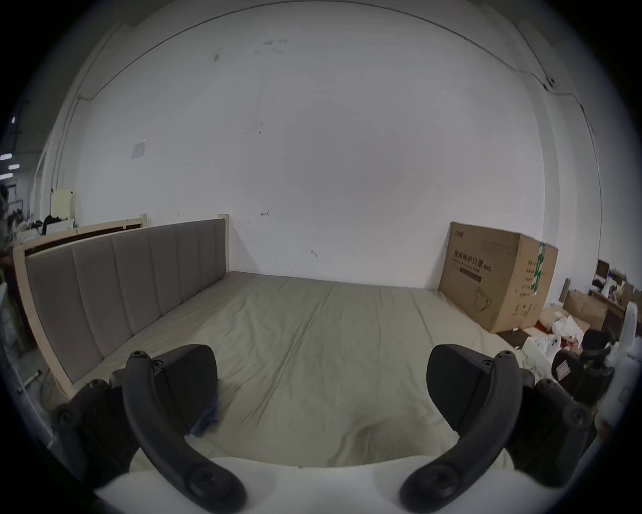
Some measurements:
<question>Determine whether the surface at (269, 206) is positioned at a distance of less than 50 centimetres from the camera.</question>
<answer>No.</answer>
<question>How far is the surface at (414, 278) from me, looking through this camera?</question>
<answer>121.2 centimetres.</answer>
<question>What's the distance to the surface at (356, 312) from the camera position?</question>
<answer>83.5 centimetres.</answer>
<question>Give me the depth of the surface at (348, 356).</question>
<answer>54.0 centimetres.</answer>
<question>closer one? the surface at (314, 325) / the surface at (173, 169)</question>
<answer>The surface at (314, 325).</answer>
<question>Could you estimate how far the surface at (208, 162) is from the camera?</question>
<answer>106.9 centimetres.</answer>
<question>dist the surface at (269, 206) to the surface at (208, 162)?</question>
<answer>58.1 centimetres.</answer>
